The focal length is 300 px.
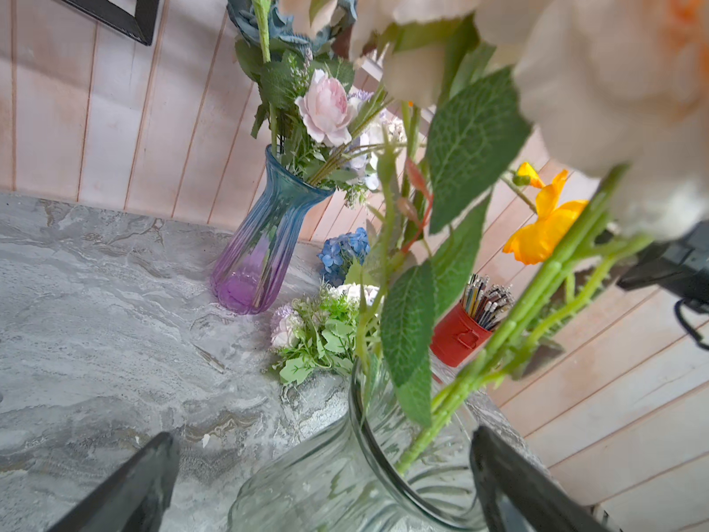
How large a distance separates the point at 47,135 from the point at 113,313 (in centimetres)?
25.8

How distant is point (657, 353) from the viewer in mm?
568

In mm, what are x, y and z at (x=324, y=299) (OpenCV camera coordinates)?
(-44, 44, 408)

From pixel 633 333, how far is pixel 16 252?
93.7 cm

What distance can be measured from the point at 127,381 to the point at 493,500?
13.22 inches

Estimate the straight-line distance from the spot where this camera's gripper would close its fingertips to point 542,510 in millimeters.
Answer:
57

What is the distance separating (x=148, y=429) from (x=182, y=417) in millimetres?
31

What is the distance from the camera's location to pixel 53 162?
1.254 feet

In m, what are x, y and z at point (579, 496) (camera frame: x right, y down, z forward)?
(0.427, 0.414, 0.611)

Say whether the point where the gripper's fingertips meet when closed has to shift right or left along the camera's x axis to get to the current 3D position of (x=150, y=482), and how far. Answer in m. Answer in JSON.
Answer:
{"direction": "left", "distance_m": 0.042}

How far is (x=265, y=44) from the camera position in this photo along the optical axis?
0.299m

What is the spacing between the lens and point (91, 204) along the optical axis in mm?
436

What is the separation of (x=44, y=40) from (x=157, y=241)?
9.93 inches

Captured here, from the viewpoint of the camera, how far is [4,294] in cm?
26.8

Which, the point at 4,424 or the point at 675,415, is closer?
the point at 4,424

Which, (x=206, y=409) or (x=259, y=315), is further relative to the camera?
(x=259, y=315)

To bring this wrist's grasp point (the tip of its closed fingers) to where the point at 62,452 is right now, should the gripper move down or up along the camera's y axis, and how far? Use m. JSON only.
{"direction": "down", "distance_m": 0.090}

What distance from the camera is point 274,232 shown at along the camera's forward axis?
0.389 m

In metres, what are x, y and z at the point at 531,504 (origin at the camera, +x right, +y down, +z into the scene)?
(0.041, 0.052, 0.073)

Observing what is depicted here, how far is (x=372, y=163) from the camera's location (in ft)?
1.161

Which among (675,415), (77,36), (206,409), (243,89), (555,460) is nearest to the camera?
(206,409)

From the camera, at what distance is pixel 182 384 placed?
12.18 inches

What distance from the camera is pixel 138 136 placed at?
0.426 meters

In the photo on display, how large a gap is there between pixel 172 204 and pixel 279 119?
307 millimetres

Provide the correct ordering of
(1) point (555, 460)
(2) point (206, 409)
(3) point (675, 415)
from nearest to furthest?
(2) point (206, 409), (3) point (675, 415), (1) point (555, 460)

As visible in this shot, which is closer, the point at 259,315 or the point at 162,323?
the point at 162,323

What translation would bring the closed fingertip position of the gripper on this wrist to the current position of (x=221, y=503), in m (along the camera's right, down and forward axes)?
(-0.111, 0.150, 0.162)
